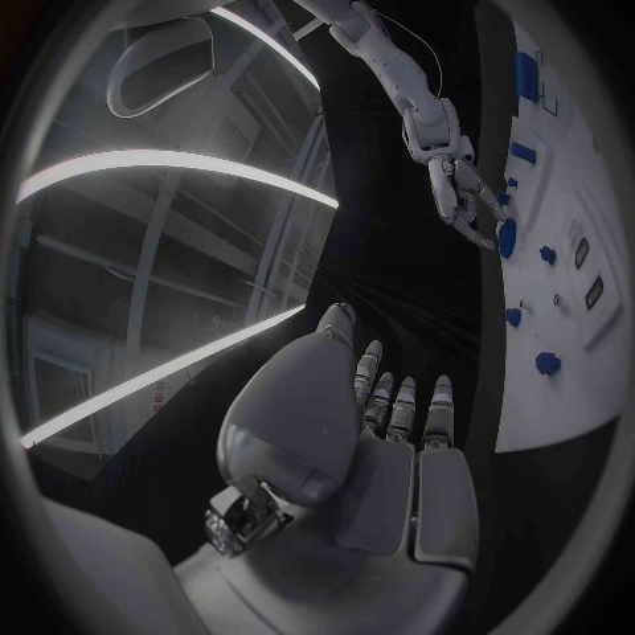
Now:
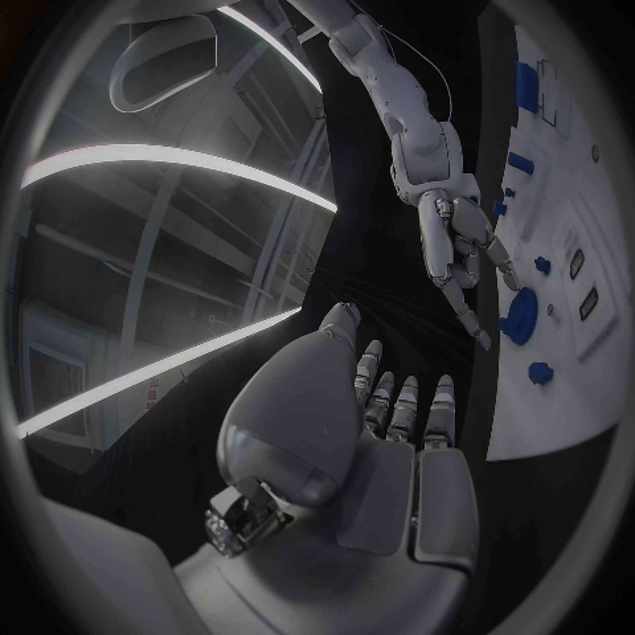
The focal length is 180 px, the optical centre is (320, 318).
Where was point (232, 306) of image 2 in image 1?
[235, 306]
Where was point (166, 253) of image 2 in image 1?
[168, 256]
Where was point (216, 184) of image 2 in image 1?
[216, 185]
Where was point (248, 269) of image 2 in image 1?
[250, 268]
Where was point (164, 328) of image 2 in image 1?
[169, 331]
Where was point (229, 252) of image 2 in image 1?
[231, 252]
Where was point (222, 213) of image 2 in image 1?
[224, 214]
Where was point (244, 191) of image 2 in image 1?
[244, 191]
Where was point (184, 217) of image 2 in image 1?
[185, 220]
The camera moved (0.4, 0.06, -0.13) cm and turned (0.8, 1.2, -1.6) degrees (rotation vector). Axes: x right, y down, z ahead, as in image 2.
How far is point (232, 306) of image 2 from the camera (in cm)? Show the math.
Match in image 1: (235, 306)
Lens distortion: too large to triangulate
Depth by eye ≈ 234.3 cm
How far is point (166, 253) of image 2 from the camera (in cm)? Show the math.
Match in image 1: (168, 256)
Lens distortion: too large to triangulate
Depth by eye ≈ 161.1 cm
